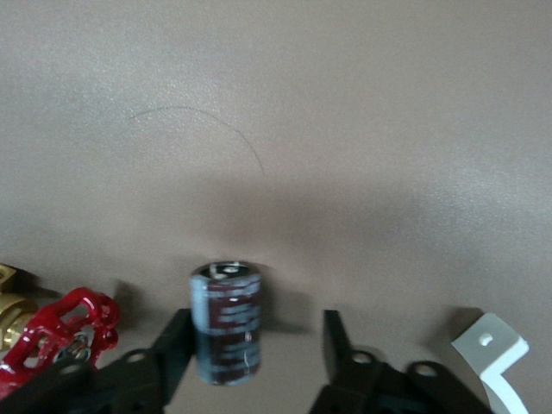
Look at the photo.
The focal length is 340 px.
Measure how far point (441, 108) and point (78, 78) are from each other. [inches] Around 6.5 in
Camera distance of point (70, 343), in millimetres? Around 134 mm
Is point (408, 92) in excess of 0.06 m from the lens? Yes
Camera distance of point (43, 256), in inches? Around 6.2 in
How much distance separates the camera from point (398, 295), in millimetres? Around 166 mm
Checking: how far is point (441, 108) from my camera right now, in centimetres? Around 15.3 cm
